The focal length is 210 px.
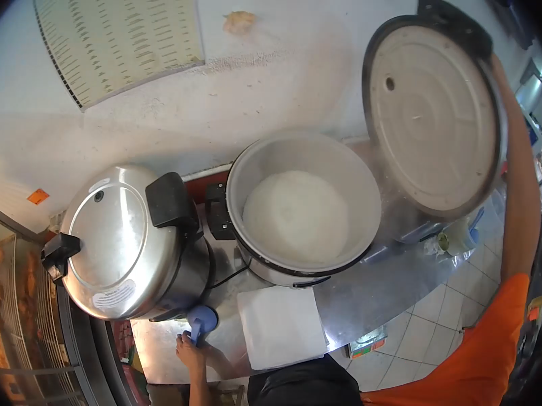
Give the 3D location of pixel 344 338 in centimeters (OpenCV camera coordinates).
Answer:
(25.5, 45.5, 56.4)

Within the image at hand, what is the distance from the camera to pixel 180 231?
381mm

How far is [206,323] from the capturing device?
0.541 meters

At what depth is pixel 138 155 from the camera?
0.475 m

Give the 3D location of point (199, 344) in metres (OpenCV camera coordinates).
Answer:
(-0.216, 0.437, 0.505)

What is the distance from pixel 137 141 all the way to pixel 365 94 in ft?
1.877

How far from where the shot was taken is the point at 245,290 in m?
0.638

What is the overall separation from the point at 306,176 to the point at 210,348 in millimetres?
631

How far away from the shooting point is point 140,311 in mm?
310

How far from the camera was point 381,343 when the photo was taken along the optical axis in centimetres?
111.3

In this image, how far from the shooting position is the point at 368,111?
0.443 m

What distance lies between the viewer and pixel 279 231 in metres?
0.544

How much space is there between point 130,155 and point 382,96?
636mm

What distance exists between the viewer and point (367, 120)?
1.508 feet

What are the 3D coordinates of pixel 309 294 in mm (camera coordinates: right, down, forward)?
(127, 300, 629)

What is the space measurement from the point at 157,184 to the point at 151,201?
0.038 metres
